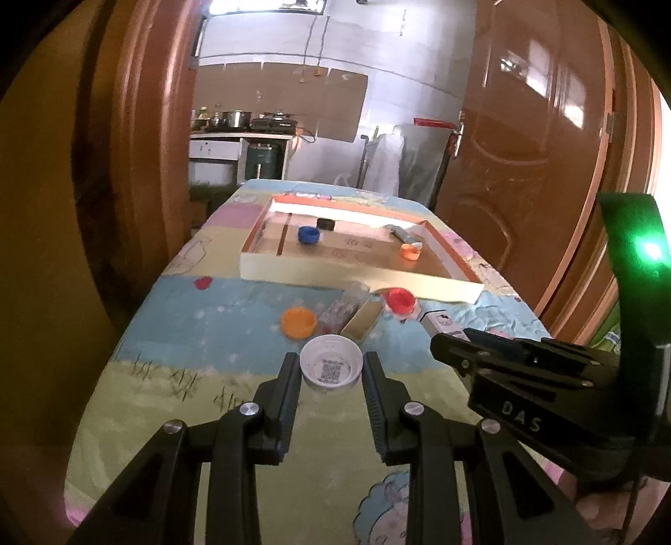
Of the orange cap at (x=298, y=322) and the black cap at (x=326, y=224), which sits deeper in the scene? The farther one is the black cap.
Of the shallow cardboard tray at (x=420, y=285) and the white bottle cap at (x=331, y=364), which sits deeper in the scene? The farther one is the shallow cardboard tray.
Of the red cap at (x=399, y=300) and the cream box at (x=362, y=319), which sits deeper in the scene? The farther one is the red cap.
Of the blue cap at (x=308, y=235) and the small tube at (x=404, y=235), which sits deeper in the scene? The farther one is the small tube.
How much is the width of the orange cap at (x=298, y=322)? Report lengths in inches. 1.2 in wide.
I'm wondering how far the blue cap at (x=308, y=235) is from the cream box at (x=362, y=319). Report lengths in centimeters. I get 15.9 cm.
